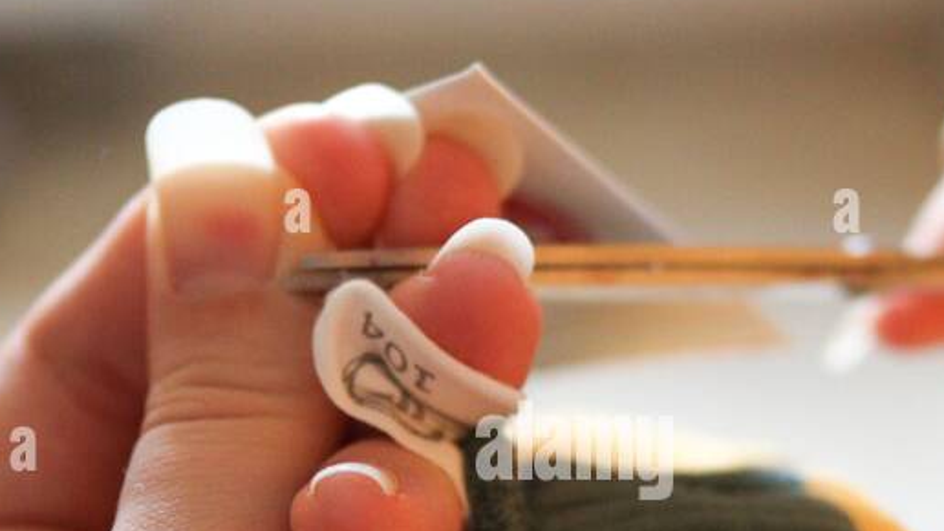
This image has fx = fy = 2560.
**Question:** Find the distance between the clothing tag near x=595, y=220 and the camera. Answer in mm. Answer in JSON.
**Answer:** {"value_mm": 318}

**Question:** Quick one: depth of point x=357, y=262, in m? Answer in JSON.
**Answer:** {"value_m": 0.289}

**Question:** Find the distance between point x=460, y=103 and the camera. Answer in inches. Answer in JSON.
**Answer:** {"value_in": 11.8}

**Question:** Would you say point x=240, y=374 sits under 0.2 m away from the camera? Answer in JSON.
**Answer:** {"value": false}

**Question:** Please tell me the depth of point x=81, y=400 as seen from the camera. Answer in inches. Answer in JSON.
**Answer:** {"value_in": 12.9}

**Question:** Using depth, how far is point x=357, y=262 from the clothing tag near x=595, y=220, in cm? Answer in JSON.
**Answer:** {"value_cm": 4.0}

